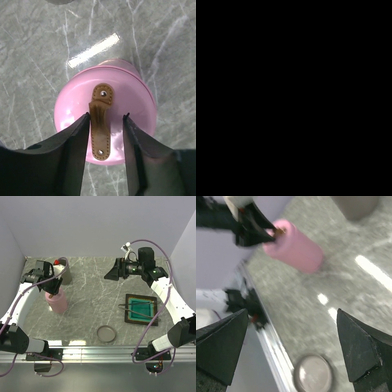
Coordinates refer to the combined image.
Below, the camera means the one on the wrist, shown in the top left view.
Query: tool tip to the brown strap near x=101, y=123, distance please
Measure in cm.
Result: Looks like 0.6cm.
